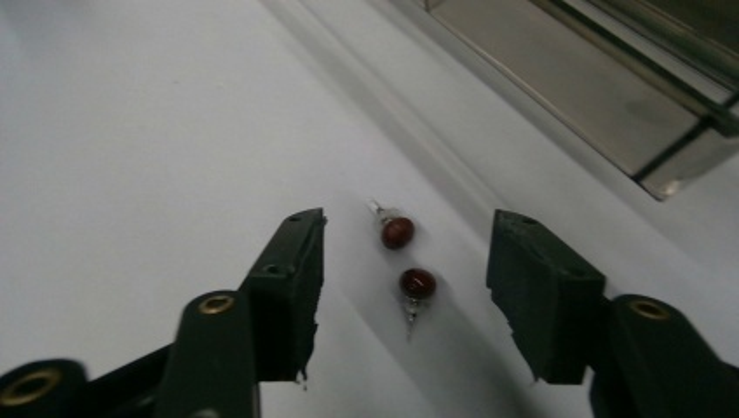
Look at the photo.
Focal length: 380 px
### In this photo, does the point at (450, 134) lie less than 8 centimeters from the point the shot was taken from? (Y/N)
N.

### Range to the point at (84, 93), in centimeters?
17.7

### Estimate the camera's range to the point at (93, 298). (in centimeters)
14.0

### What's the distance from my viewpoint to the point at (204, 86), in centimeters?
16.4

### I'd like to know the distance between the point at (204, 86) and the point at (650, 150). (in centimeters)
16.1

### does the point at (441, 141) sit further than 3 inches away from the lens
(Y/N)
Y.

